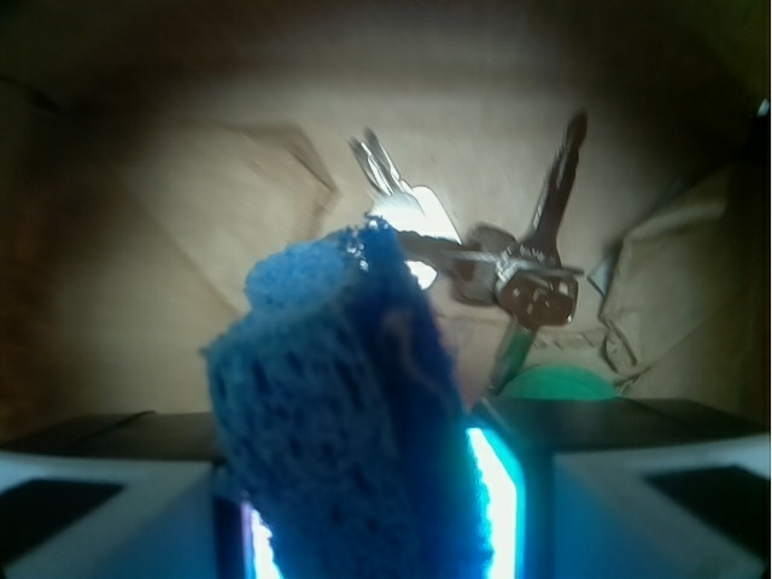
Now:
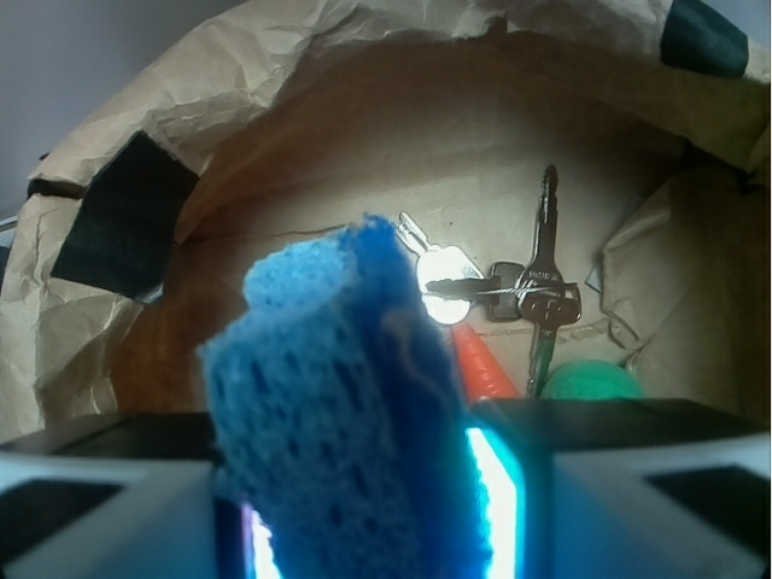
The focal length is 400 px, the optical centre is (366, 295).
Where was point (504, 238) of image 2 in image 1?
[499, 195]
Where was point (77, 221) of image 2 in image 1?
out of view
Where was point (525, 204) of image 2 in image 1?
[535, 157]
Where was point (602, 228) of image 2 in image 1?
[626, 213]
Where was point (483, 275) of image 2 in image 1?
[459, 238]
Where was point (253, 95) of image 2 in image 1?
out of view
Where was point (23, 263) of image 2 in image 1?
out of view
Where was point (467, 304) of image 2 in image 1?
[432, 272]
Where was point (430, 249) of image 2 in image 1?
[399, 189]
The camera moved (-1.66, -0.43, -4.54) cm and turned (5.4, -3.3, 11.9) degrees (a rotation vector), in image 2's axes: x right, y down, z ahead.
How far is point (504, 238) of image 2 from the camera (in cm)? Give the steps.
Same point in image 1: (499, 195)
Lens distortion: small
Corrected for the turn = (499, 195) rotated by (-5.4, 3.3, -11.9) degrees = (502, 205)
Disparity in y = 205 - 238 = -33 px
Pixels from centre = 205 - 295 = -90 px
Depth = (focal length * move down - pixels from centre * move ahead) / disparity = (400 * (-0.43) - (-90) * (-4.54)) / (-33) = (-172 - 408.6) / (-33) = -580.6 / (-33) = 17.6 cm
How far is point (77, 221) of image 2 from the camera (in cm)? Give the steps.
Same point in image 1: out of view, so can't triangulate
Depth ≈ 8.9 cm
